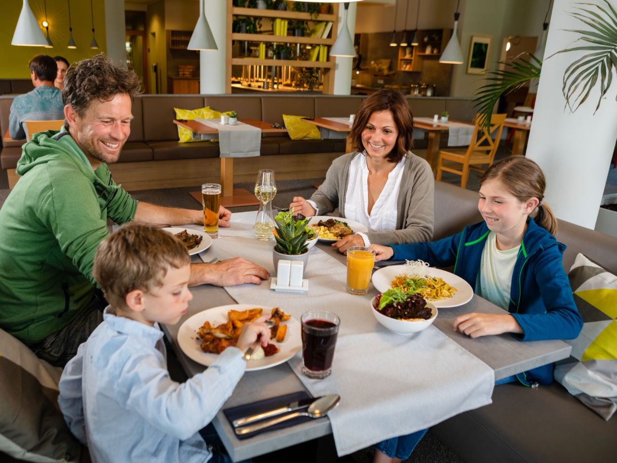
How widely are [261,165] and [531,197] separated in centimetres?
468

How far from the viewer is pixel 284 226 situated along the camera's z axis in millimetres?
1521

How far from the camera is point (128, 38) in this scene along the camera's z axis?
49.3ft

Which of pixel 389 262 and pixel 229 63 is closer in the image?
pixel 389 262

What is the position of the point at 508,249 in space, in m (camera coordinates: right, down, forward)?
(0.67, 0.06, 1.68)

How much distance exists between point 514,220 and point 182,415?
46.7 inches

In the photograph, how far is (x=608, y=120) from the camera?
2.82 meters

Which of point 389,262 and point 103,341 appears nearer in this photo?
point 103,341

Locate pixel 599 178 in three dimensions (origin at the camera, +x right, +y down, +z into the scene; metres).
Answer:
(1.70, -0.31, 2.95)

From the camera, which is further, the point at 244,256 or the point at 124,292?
the point at 244,256

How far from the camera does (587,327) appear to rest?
159 centimetres

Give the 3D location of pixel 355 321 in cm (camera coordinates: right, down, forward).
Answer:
(12, 23, 129)

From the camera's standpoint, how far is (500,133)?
5.80 meters

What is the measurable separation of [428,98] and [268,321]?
21.9ft

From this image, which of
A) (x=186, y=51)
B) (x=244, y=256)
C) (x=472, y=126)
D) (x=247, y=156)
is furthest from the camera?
(x=186, y=51)

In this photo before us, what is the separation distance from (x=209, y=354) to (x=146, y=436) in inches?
8.1

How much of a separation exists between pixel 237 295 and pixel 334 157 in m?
5.28

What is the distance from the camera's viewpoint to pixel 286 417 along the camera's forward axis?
919 mm

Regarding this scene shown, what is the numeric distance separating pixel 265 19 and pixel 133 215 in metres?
5.83

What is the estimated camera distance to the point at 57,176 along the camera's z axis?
1401mm

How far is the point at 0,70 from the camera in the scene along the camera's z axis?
386 inches

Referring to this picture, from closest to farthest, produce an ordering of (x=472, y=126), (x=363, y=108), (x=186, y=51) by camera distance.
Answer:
1. (x=363, y=108)
2. (x=472, y=126)
3. (x=186, y=51)

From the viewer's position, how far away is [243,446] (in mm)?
851
